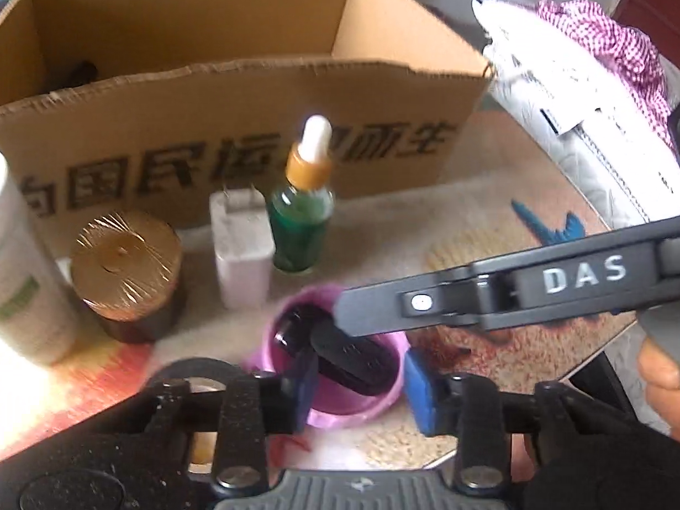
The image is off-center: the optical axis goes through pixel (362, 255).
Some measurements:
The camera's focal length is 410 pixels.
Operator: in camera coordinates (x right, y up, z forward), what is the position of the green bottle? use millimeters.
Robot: (-30, 27, 202)
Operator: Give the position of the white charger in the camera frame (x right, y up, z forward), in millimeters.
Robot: (-60, 23, 199)
